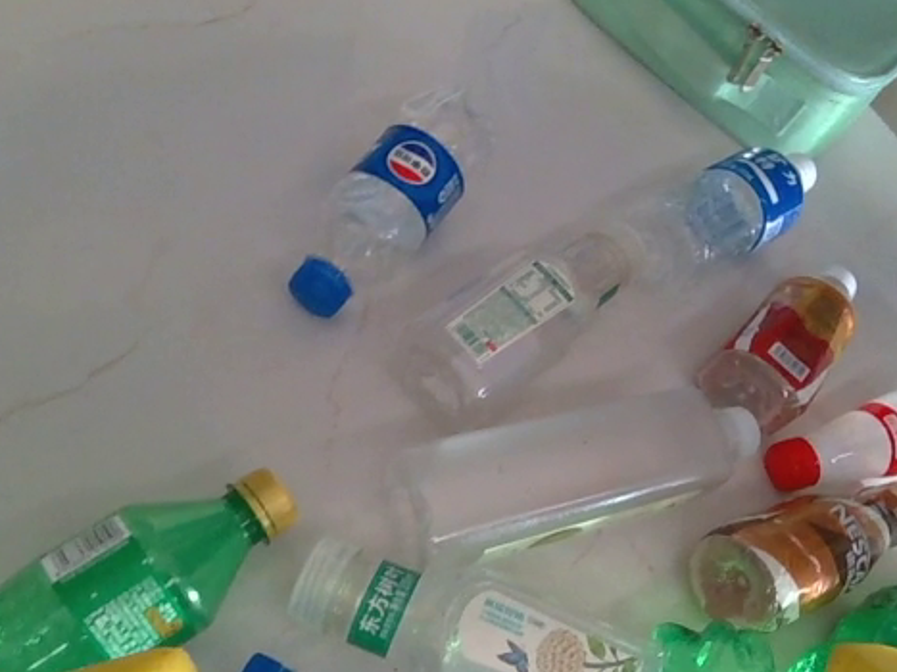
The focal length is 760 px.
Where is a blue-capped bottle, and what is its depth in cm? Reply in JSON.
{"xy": [410, 177], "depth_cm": 40.9}
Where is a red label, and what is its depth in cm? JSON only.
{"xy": [776, 335], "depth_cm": 43.1}
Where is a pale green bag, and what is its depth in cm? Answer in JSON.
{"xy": [780, 41], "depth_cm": 51.0}
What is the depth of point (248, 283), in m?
0.418
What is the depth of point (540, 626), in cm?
32.0
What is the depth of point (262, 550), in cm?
35.8
